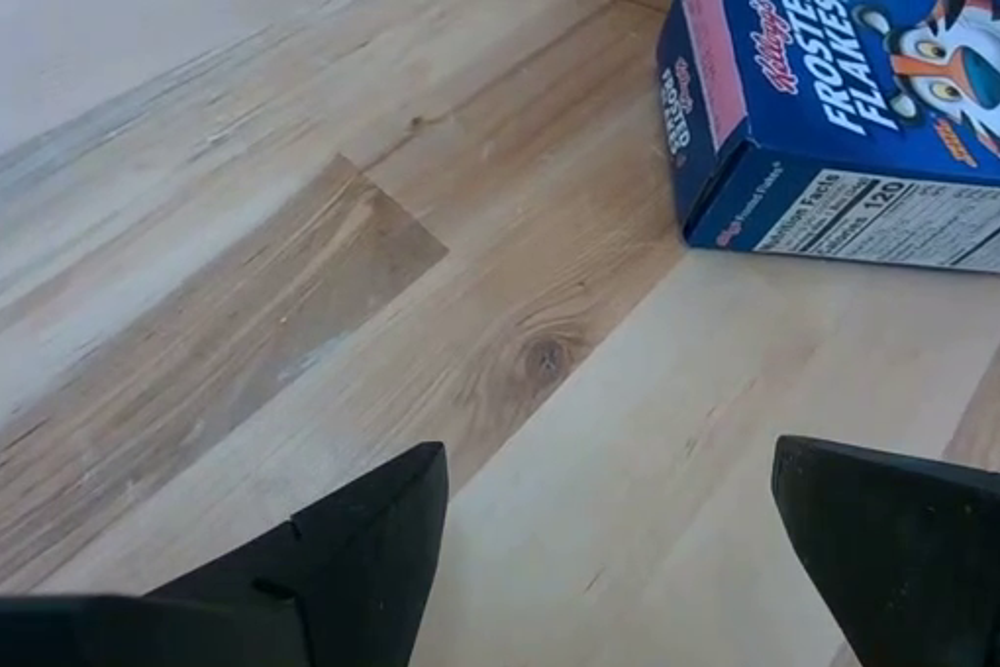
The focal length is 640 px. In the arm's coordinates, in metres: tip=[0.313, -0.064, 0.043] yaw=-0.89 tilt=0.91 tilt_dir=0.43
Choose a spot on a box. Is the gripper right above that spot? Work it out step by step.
Box: at (904, 134)
Going straight down, the gripper lands at: (545, 526)
Gap right in the image ≈ 0.075 m
Gap up in the image ≈ 0.087 m
Image right, in the arm's axes = (cos(yaw), sin(yaw)) = (cos(-0.89), sin(-0.89)) = (0.629, -0.777)
Image up, in the arm's axes = (-sin(yaw), cos(yaw)) = (0.777, 0.629)
Move = gap right · image right + gap up · image up = 0.075 · (0.629, -0.777) + 0.087 · (0.777, 0.629) = (0.115, -0.004) m
Goal = tip + move = (0.313, -0.064) + (0.115, -0.004) = (0.428, -0.068) m
Distance to move = √(0.115² + (-0.004)²) = 0.115 m
Lined up (within 0.02 m)? 0.115 ≥ 0.02, so no
